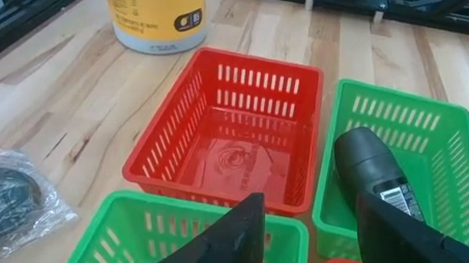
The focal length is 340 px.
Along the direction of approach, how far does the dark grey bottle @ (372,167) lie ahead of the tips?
131 mm

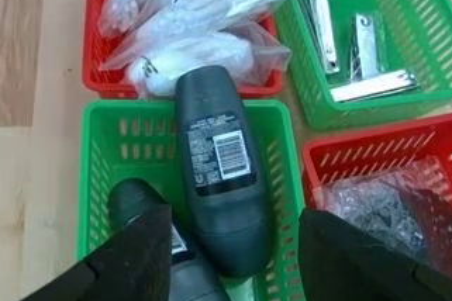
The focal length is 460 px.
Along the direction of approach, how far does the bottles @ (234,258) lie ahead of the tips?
108 mm

